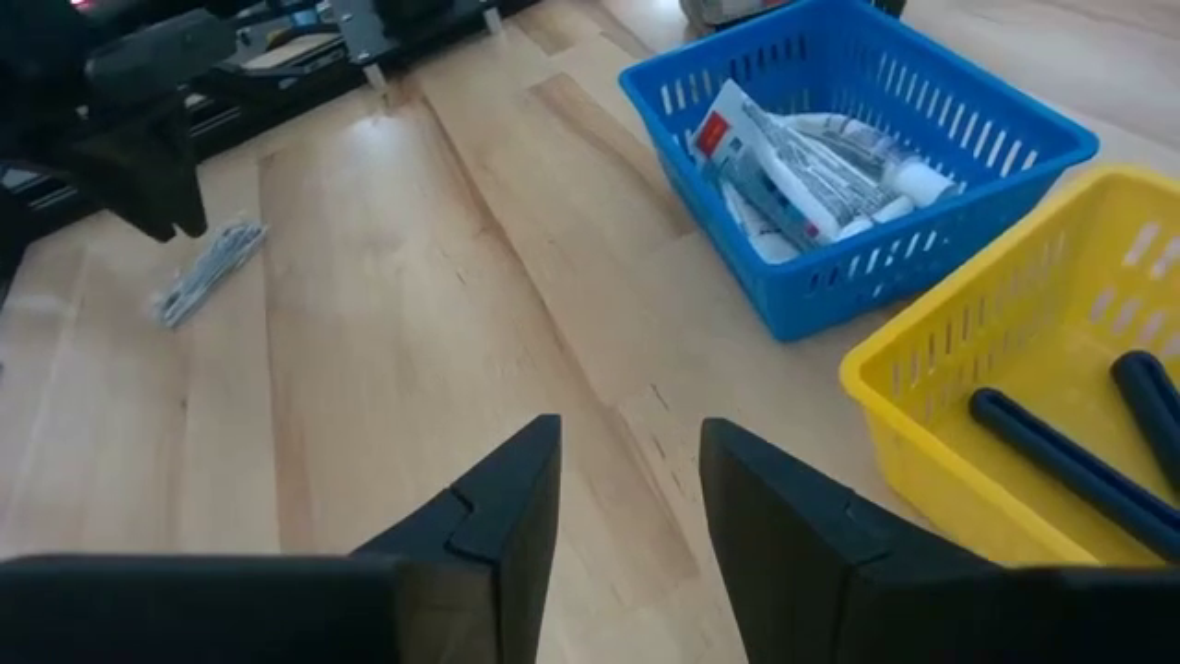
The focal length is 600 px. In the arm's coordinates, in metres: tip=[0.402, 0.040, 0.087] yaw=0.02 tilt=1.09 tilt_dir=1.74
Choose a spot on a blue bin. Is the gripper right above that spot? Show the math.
Blue bin: at (825, 56)
Spot straight below the gripper: (710, 601)
Offset right in the picture ≈ 0.087 m
Offset up in the picture ≈ 0.222 m
Picture right, in the arm's axes = (cos(yaw), sin(yaw)) = (cos(0.02), sin(0.02)) = (1.000, 0.020)
Picture up, in the arm's axes = (-sin(yaw), cos(yaw)) = (-0.020, 1.000)
Move = offset right · picture right + offset up · picture up = 0.087 · (1.000, 0.020) + 0.222 · (-0.020, 1.000) = (0.083, 0.224) m
New position = tip + move = (0.402, 0.040) + (0.083, 0.224) = (0.485, 0.264) m
Distance to move = √(0.083² + 0.224²) = 0.239 m
Lined up (within 0.02 m)? 0.239 ≥ 0.02, so no
